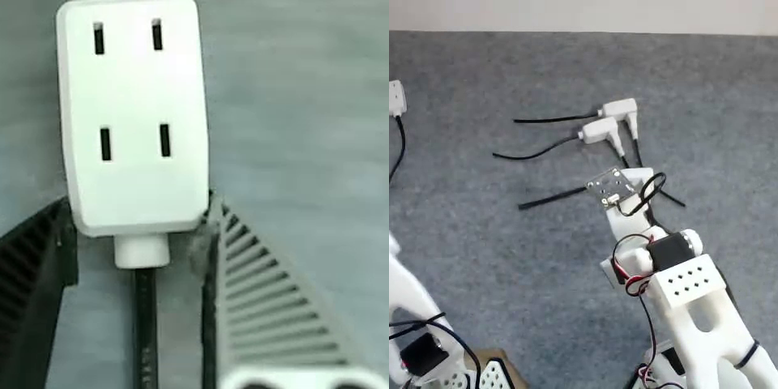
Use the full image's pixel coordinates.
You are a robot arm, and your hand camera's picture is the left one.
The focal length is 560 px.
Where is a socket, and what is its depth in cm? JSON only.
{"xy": [132, 116], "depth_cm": 12.1}
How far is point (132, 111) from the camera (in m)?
0.12
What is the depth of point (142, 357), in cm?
14.6
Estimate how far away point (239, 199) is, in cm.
15.3
